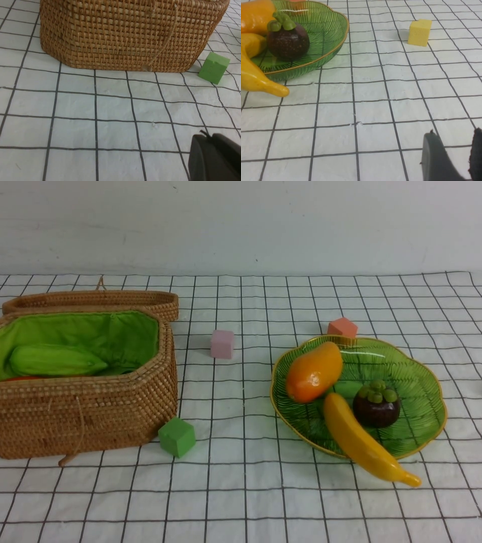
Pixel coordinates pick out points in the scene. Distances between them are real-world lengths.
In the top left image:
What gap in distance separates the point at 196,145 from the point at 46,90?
22.0 cm

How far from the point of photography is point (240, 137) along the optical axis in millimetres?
305

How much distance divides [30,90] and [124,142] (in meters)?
0.13

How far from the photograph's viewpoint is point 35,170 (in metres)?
0.21

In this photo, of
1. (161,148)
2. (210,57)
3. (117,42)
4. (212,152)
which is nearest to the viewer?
(212,152)

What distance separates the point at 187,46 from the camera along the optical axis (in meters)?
0.35

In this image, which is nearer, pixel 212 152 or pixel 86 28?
pixel 212 152

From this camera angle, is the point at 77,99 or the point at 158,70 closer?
the point at 77,99

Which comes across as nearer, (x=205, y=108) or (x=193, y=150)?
(x=193, y=150)

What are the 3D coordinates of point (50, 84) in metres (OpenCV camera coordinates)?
(-0.090, -0.008, 0.292)

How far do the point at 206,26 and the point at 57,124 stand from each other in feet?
0.81

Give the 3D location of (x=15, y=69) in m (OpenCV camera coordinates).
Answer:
(-0.137, -0.028, 0.298)

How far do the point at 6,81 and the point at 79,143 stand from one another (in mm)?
125

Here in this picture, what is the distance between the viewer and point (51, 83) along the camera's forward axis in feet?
0.97

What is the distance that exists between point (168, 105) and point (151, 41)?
0.304ft

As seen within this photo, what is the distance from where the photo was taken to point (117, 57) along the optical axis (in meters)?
0.33

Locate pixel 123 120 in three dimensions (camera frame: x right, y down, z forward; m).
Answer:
(0.004, 0.036, 0.275)

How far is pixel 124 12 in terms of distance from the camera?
0.28m

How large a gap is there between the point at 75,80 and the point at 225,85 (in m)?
0.25

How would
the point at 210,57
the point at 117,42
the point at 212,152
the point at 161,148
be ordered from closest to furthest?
the point at 212,152, the point at 161,148, the point at 117,42, the point at 210,57

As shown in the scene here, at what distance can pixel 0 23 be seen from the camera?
36.8 centimetres

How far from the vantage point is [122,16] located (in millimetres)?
288

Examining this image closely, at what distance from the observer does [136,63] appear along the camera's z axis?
1.121ft
